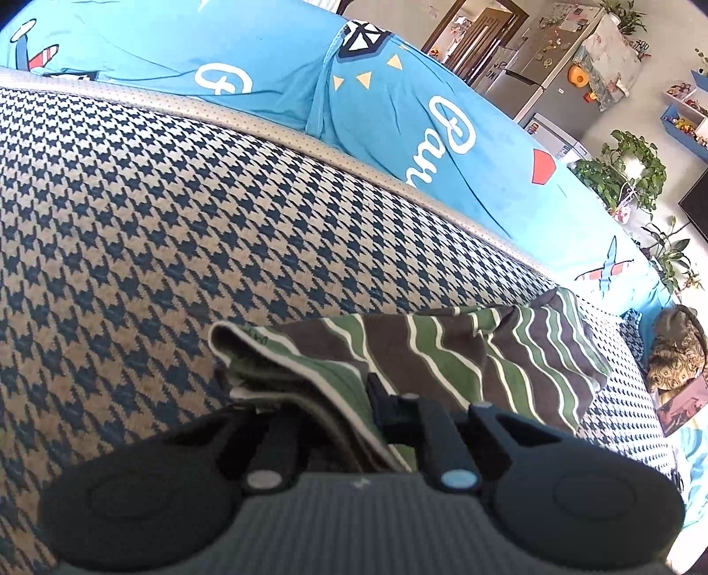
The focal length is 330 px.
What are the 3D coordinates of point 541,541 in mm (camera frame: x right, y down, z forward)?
(31, 40, 39)

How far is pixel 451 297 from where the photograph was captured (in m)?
0.32

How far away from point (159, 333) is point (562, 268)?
24.58 inches

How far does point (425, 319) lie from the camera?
0.24 meters

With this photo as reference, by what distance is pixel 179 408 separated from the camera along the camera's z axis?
0.15m

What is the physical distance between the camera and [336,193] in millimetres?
324

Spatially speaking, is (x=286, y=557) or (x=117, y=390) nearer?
(x=286, y=557)

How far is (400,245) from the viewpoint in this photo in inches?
12.73

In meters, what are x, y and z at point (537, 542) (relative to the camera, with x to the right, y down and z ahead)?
(0.030, 0.040, 0.039)

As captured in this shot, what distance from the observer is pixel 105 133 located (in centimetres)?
21.7

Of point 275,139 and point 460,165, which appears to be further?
point 460,165

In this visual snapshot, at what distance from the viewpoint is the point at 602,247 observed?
1.738ft

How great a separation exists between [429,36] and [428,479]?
4.38 metres

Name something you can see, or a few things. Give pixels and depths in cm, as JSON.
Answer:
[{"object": "blue printed cover", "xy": [398, 132], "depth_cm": 37.7}, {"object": "houndstooth sofa seat", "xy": [177, 221], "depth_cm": 21.0}]

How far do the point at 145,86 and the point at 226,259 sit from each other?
0.30 meters

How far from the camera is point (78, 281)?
147 millimetres

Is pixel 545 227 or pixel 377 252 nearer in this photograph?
pixel 377 252

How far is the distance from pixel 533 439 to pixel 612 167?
6.523ft
